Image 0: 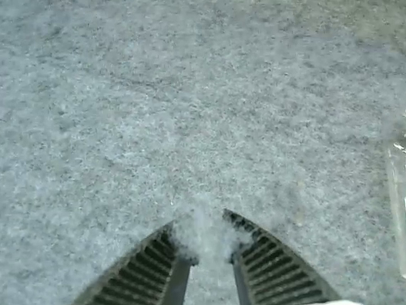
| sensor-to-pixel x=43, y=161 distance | 0.223 m |
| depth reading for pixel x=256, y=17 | 0.271 m |
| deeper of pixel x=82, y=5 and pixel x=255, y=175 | Pixel x=82, y=5 |
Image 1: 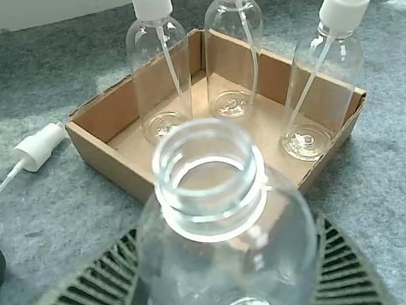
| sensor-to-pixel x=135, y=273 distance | 0.101 m |
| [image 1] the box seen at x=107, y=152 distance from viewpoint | 0.242 m |
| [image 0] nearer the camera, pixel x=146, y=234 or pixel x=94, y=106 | Pixel x=146, y=234 |
